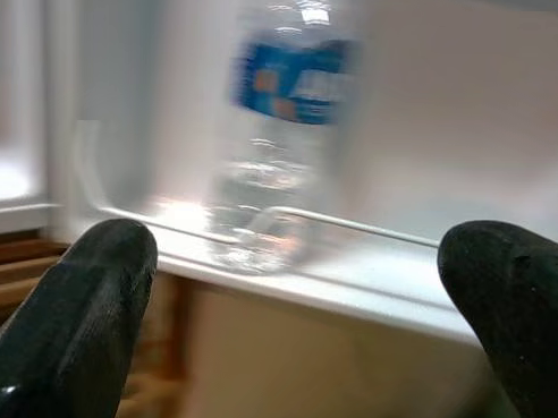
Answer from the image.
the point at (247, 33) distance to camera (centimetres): 22.8
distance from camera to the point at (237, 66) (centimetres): 23.5
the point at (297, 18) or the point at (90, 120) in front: point at (297, 18)
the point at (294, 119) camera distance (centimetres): 23.9
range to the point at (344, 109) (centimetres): 23.4
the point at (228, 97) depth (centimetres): 24.2
